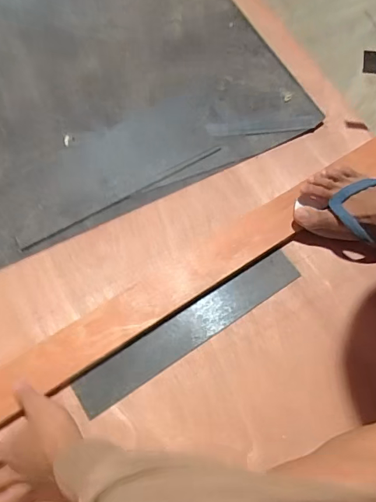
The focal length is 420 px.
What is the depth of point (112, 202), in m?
0.655
